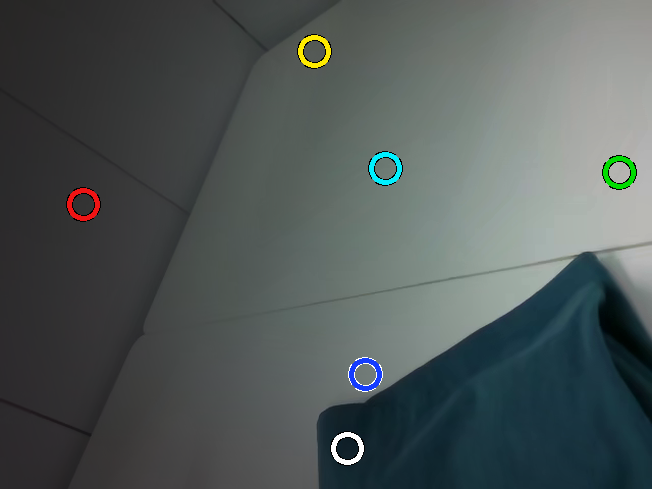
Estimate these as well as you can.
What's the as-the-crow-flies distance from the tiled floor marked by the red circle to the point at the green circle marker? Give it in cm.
75cm
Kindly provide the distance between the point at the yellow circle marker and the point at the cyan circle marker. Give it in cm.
42cm
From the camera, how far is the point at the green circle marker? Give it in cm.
46cm
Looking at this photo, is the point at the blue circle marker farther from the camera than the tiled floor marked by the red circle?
nope
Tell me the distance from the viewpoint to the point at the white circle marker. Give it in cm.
51cm
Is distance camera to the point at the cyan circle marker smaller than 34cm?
nope
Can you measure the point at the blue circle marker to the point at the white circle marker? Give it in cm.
6cm
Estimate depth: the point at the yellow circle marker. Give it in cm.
102cm
